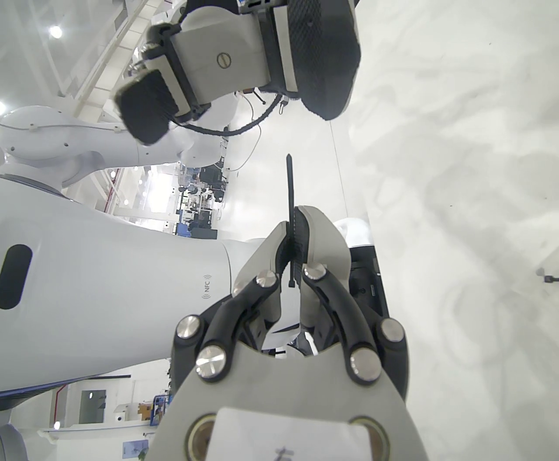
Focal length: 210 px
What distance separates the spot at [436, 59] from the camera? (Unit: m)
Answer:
about 0.216 m
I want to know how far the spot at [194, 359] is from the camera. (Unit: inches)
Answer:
about 2.4 in
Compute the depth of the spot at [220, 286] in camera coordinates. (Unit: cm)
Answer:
about 34.5 cm
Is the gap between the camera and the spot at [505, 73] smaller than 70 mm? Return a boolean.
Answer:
false
